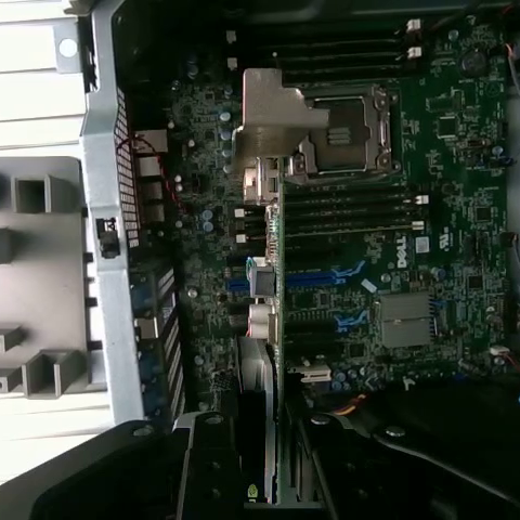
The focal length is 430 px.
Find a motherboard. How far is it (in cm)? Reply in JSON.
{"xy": [388, 226], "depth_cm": 35.3}
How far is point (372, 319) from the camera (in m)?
0.365
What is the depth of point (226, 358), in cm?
36.8
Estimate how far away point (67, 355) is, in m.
0.364
